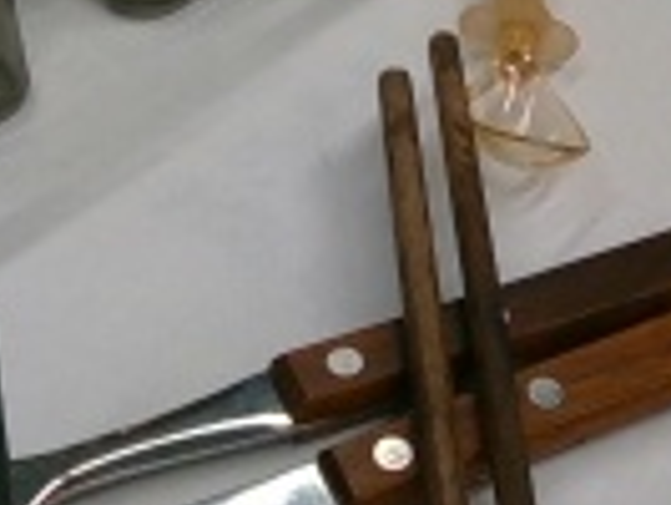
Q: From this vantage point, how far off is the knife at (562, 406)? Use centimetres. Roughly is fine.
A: Maybe 17 cm.
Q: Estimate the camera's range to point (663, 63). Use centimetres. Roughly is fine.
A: 26 cm.
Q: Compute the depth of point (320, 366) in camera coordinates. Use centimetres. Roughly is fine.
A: The camera is 18 cm from point (320, 366).
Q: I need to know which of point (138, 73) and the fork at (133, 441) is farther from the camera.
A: Point (138, 73), it's more distant.
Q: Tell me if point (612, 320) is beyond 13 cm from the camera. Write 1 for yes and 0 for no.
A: 1
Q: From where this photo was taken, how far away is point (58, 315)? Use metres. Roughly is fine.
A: Close to 0.20 m.
